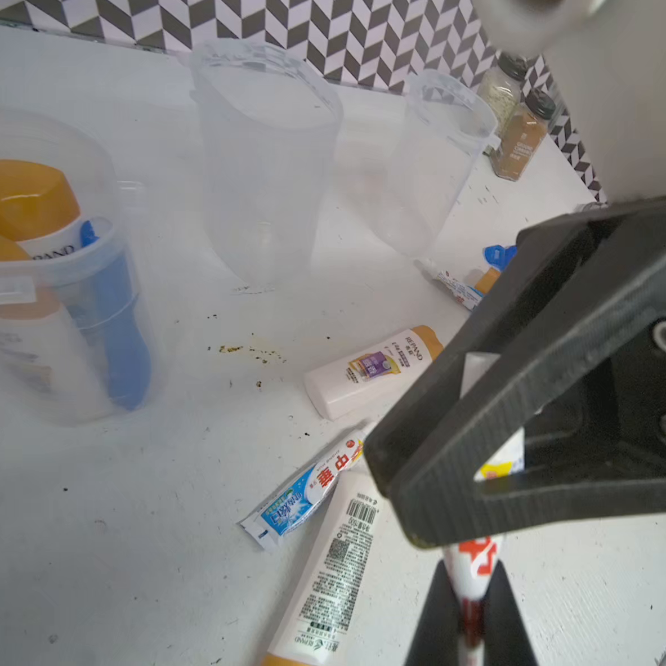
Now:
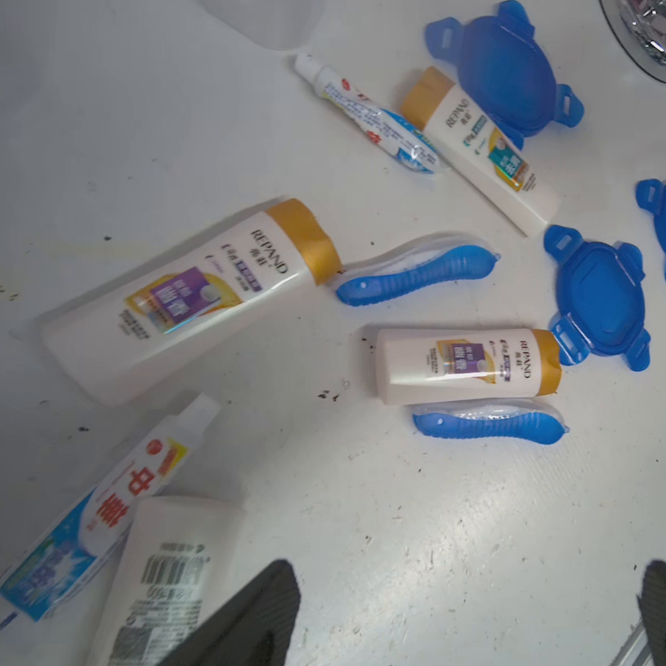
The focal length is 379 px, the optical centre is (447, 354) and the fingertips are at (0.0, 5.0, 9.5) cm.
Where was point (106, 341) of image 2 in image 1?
[339, 381]
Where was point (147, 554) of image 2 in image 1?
[349, 498]
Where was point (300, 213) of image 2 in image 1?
[428, 332]
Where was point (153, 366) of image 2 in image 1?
[358, 397]
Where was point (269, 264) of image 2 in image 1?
[414, 354]
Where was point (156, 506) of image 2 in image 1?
[352, 474]
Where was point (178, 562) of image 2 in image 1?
[364, 507]
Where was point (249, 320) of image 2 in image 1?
[401, 383]
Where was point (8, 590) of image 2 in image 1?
[266, 515]
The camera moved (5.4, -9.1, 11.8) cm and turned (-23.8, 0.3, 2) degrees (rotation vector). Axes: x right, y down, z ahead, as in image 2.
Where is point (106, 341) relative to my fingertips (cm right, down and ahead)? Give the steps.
Match in image 1: (339, 381)
Lens distortion: small
With the camera's turn undone = (339, 381) rotated by (23.8, -0.3, -2) degrees = (329, 222)
Parallax in x = 329 - 106 = 223 px
Pixels from centre = 329 - 447 = -118 px
Depth = (focal length * move right - pixels from centre * move ahead) / parallax = (379 * 5.4 - (-118) * 11.8) / 223 = (2046.6 - (-1392.4)) / 223 = 3439 / 223 = 15.4 cm
Right of the camera = (x - centre x) * depth / focal length = (106 - 447) * 15.4 / 379 = -13.9 cm
Down from the camera = (y - centre y) * depth / focal length = (341 - 354) * 15.4 / 379 = -0.5 cm
Offset = (right, down, depth) - fingertips = (-13.9, -0.5, 15.4) - (0.0, 5.0, 9.5) = (-13.9, -5.5, 5.9) cm
Between the fingers? no
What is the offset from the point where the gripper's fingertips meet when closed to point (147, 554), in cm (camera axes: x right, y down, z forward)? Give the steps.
Match in image 1: (349, 498)
Lens distortion: small
With the camera's turn undone = (349, 498) rotated by (23.8, -0.3, -2) degrees = (355, 337)
Parallax in y = 337 - 554 = -217 px
Pixels from centre = 337 - 354 = -17 px
Depth = (focal length * move down - pixels from centre * move ahead) / parallax = (379 * (-9.1) - (-17) * 11.8) / (-217) = (-3448.9 - (-200.6)) / (-217) = -3248.3 / (-217) = 15.0 cm
Right of the camera ~ -12.0 cm
Down from the camera ~ 7.4 cm
Offset = (right, down, depth) - fingertips = (-12.0, 7.4, 15.0) - (0.0, 5.0, 9.5) = (-12.0, 2.4, 5.5) cm
Between the fingers? no
